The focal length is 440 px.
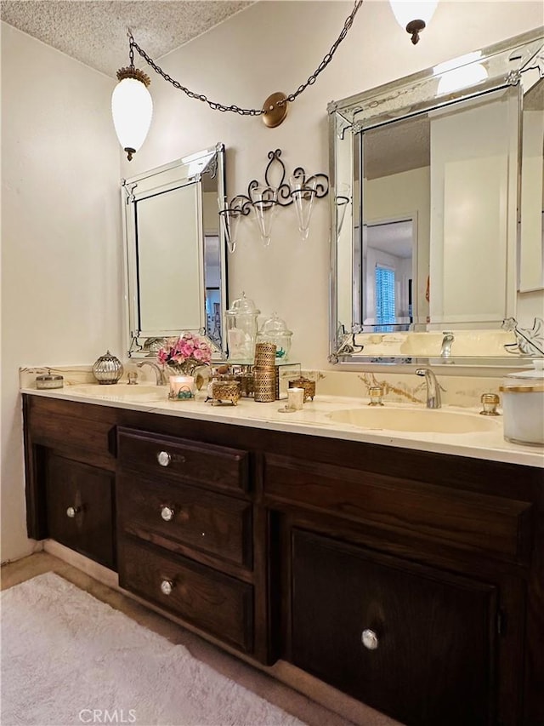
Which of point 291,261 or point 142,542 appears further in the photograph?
point 291,261

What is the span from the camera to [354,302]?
5.15 ft

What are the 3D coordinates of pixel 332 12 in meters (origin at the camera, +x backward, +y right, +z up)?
(-1.60, 0.22, 1.28)

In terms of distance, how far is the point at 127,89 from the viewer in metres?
1.80

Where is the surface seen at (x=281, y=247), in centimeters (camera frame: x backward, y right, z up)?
(-176, 4, 46)

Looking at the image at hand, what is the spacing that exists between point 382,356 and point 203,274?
931 millimetres

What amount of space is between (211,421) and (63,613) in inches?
39.7

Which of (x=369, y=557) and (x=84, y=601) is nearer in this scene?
(x=369, y=557)

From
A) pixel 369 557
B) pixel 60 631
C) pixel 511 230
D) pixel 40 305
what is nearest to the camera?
pixel 369 557

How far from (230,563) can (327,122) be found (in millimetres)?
1527

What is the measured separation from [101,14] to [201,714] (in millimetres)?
2552

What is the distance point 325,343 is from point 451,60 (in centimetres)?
97

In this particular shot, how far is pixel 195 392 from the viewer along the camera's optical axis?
66.9 inches

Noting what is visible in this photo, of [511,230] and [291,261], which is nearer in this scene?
[511,230]

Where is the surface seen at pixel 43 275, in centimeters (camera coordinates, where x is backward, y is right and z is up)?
(-209, -109, 42)

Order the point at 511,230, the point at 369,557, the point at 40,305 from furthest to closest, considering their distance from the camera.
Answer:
the point at 40,305 > the point at 511,230 > the point at 369,557

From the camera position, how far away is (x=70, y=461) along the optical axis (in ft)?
5.95

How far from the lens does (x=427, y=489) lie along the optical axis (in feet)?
2.93

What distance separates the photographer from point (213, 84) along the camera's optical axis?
1949 millimetres

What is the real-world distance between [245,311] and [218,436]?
2.32 feet

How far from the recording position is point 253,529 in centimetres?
118

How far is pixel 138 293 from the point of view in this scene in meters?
2.29

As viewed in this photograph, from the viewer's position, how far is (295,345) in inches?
68.2
